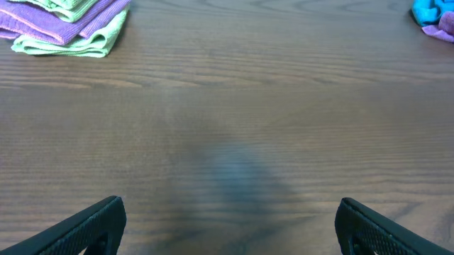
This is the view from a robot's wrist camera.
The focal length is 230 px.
Please say whether the lime-green cloth located at (x=93, y=47) lies to the right of the robot's hand. (Y/N) Answer: N
How much approach distance remains between the fingertips and the lime-green cloth located at (x=93, y=47)? [cm] Answer: About 25.5 centimeters along the axis.
